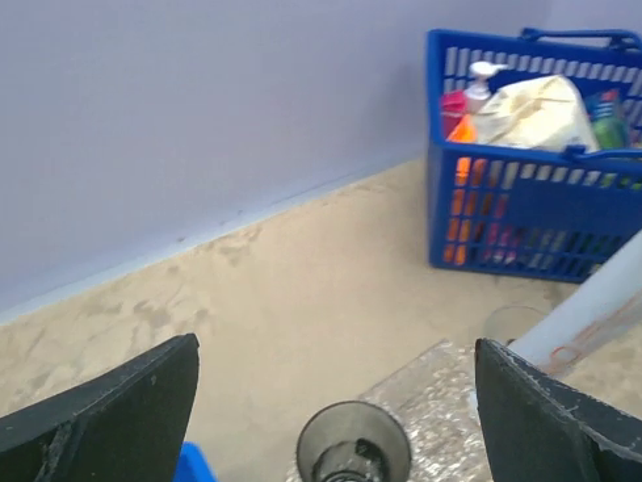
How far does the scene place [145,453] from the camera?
11.2 centimetres

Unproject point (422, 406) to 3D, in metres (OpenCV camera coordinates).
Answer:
(0.101, 0.166, 0.498)

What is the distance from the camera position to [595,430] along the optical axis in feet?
0.25

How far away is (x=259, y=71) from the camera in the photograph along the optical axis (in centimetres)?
61.7

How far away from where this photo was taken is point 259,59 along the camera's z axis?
608 mm

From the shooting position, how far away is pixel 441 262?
0.62 m

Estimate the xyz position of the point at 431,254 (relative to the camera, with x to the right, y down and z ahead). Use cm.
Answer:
(13.5, 1.6, 62.0)

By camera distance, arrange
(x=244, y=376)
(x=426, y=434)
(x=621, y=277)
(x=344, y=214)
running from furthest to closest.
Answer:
(x=344, y=214) → (x=244, y=376) → (x=426, y=434) → (x=621, y=277)

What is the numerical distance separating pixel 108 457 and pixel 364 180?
0.69 metres

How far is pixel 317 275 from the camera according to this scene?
0.63m

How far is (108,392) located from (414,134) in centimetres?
78.7

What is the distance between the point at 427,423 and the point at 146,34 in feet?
1.54

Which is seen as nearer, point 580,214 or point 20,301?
point 580,214

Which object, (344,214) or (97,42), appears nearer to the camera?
(97,42)

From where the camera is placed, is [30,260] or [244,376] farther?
[30,260]

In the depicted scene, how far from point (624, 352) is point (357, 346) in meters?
0.31

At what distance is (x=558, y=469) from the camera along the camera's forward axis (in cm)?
8.2

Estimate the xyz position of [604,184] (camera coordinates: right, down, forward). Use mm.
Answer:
(290, -58, 503)

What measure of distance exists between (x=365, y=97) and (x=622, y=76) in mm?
354

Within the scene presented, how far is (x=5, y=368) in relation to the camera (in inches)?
20.91

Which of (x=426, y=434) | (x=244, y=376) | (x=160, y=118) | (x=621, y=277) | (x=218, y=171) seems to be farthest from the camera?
(x=218, y=171)

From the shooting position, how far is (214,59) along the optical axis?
57.9 centimetres

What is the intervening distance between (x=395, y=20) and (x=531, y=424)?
67.4 centimetres
